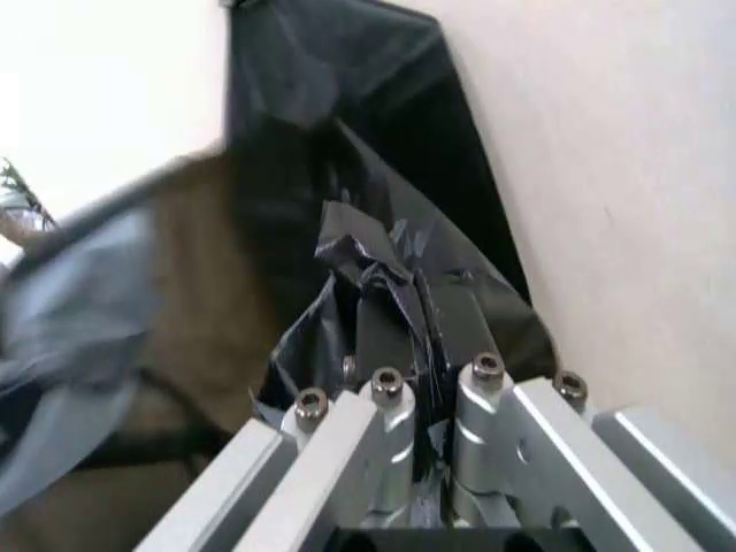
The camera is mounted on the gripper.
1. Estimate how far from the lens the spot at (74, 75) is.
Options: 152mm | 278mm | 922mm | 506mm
506mm
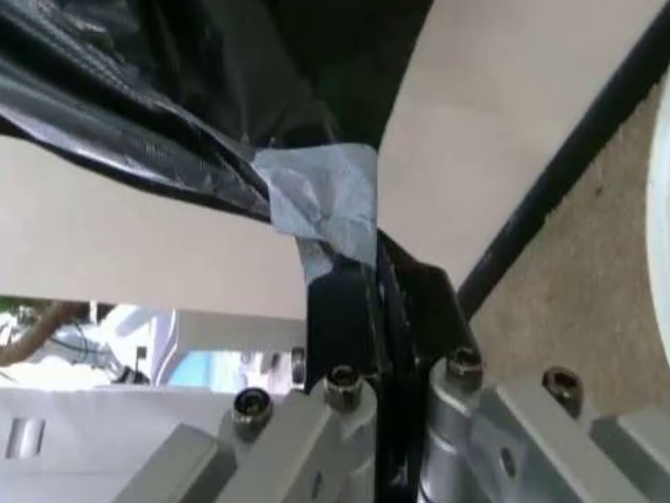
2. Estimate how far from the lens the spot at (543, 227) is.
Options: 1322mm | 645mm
645mm
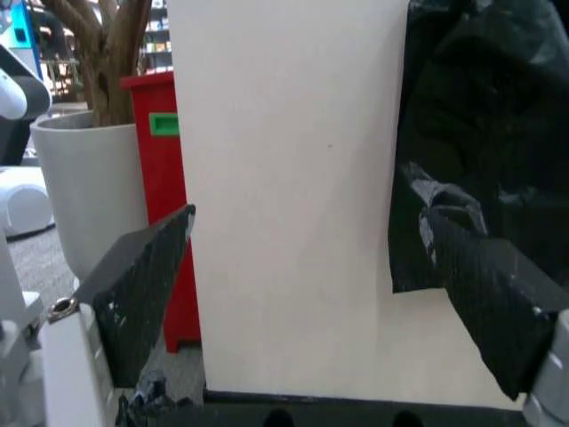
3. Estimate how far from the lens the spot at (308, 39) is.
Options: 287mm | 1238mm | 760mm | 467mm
467mm
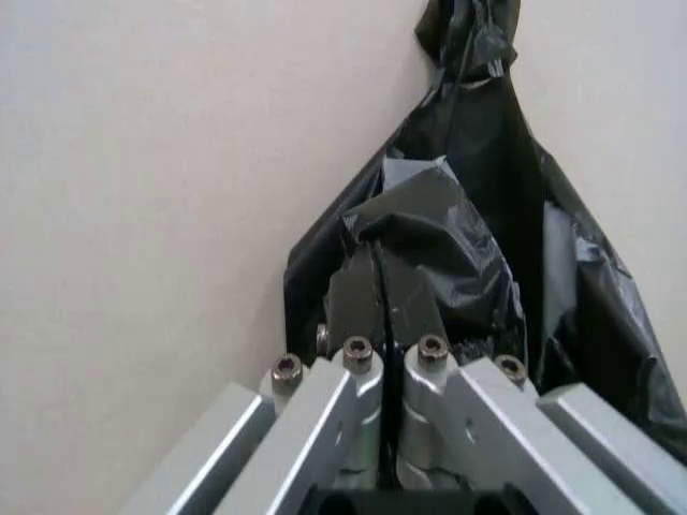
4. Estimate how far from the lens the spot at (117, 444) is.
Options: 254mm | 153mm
254mm
